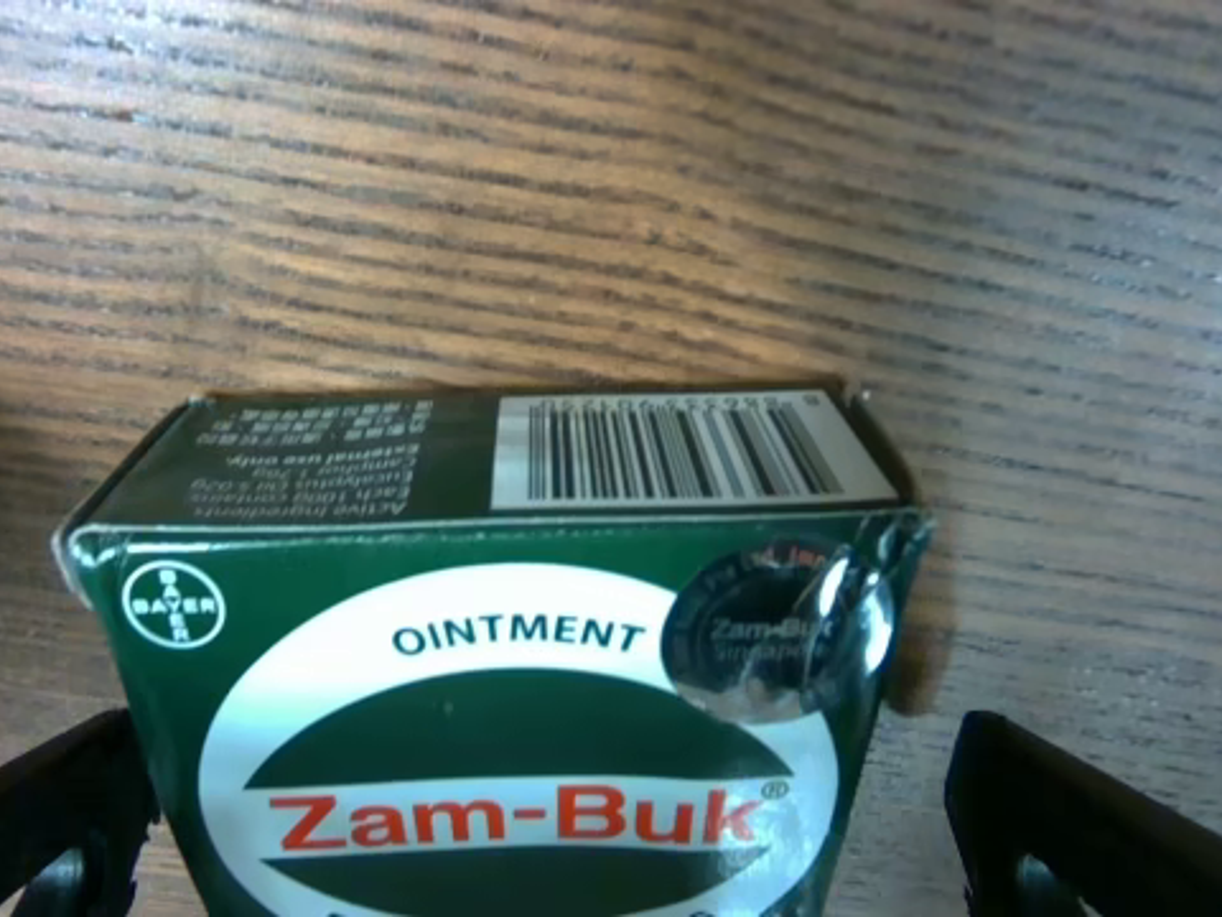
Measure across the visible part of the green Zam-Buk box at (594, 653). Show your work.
Physical span ≈ 6.2 cm
Opposite edges: (117, 662), (889, 648)
Span in pixels = √((889 - 117)² + (662 - 648)²) = 772 px
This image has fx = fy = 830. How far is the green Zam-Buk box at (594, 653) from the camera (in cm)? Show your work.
Distance from the camera = focal length · physical span / span in pixels = 830 · 6.2 / 772 = 6.7 cm
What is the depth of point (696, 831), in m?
0.075
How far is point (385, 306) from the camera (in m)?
0.080
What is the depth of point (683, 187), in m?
0.075
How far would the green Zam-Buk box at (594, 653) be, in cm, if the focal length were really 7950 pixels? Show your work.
Distance from the camera = focal length · physical span / span in pixels = 7950 · 6.2 / 772 = 63.8 cm
